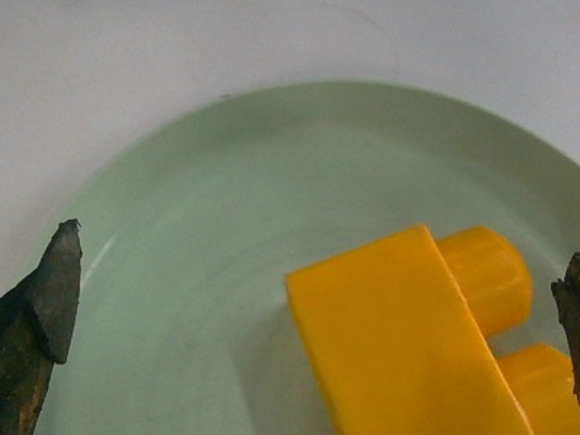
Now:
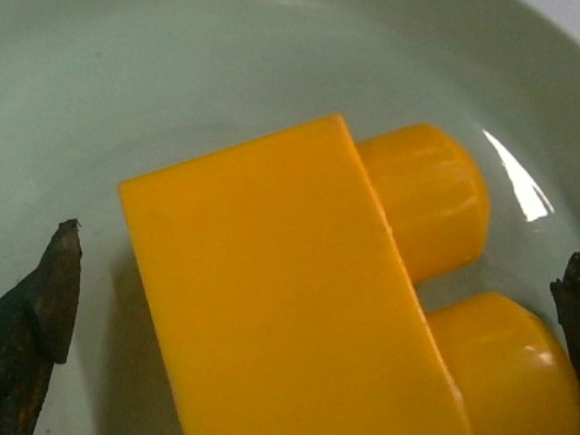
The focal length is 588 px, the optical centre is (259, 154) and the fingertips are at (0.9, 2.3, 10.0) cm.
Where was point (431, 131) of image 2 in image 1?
[485, 231]
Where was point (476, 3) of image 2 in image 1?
[504, 138]
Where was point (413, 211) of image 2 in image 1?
[479, 287]
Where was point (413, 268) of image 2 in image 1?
[483, 326]
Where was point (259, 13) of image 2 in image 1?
[349, 147]
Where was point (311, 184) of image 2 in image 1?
[407, 271]
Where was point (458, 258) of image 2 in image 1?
[513, 319]
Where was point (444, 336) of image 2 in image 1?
[509, 373]
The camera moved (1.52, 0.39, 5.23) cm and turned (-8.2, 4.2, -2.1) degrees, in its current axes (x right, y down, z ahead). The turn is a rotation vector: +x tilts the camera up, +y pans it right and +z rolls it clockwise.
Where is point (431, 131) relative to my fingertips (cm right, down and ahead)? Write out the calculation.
Match in image 1: (485, 231)
Lens distortion: small
Corrected for the turn = (485, 231) rotated by (8.2, -4.2, 2.1) degrees = (434, 153)
Shift in y = 153 - 131 = 22 px
Pixels from centre = 153 - 154 = -1 px
Depth = (focal length × move down - pixels from centre × move ahead) / shift = (588 × 0.39 - (-1) × 5.23) / 22 = (229.32 - (-5.23)) / 22 = 234.55 / 22 = 10.7 cm
Right of the camera = (x - centre x) × depth / focal length = (431 - 259) × 10.7 / 588 = 3.1 cm
Down from the camera = (y - centre y) × depth / focal length = (131 - 154) × 10.7 / 588 = -0.4 cm
Offset = (right, down, depth) - fingertips = (3.1, -0.4, 10.7) - (0.9, 2.3, 10.0) = (2.2, -2.7, 0.7) cm
Between the fingers? no
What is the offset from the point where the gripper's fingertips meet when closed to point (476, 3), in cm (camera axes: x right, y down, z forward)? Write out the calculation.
Match in image 1: (504, 138)
Lens distortion: small
Corrected for the turn = (504, 138) rotated by (8.2, -4.2, 2.1) degrees = (460, 63)
Shift in y = 63 - 3 = 60 px
Pixels from centre = 63 - 154 = -91 px
Depth = (focal length × move down - pixels from centre × move ahead) / shift = (588 × 0.39 - (-91) × 5.23) / 60 = (229.32 - (-475.93)) / 60 = 705.25 / 60 = 11.8 cm
Right of the camera = (x - centre x) × depth / focal length = (476 - 259) × 11.8 / 588 = 4.4 cm
Down from the camera = (y - centre y) × depth / focal length = (3 - 154) × 11.8 / 588 = -3.0 cm
Offset = (right, down, depth) - fingertips = (4.4, -3.0, 11.8) - (0.9, 2.3, 10.0) = (3.5, -5.3, 1.8) cm
Between the fingers? no
